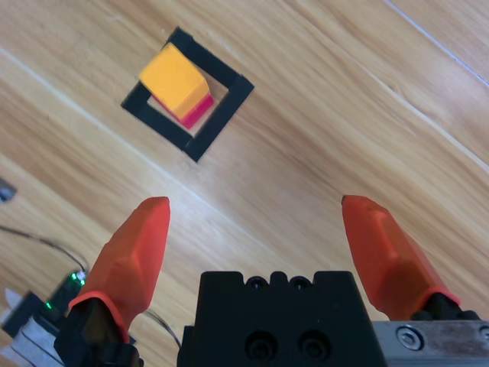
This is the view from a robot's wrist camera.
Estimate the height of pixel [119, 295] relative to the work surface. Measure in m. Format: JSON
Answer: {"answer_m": 0.237}
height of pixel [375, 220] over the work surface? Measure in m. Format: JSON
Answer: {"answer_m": 0.210}
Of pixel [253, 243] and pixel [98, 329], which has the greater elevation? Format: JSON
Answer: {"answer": "pixel [98, 329]"}
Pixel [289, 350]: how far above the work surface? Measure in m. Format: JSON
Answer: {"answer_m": 0.264}
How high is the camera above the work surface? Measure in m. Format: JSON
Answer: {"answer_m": 0.324}
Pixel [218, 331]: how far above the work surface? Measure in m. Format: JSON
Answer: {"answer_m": 0.260}
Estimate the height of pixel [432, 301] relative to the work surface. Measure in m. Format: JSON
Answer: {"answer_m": 0.239}
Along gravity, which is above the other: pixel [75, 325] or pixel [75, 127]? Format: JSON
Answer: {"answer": "pixel [75, 325]"}
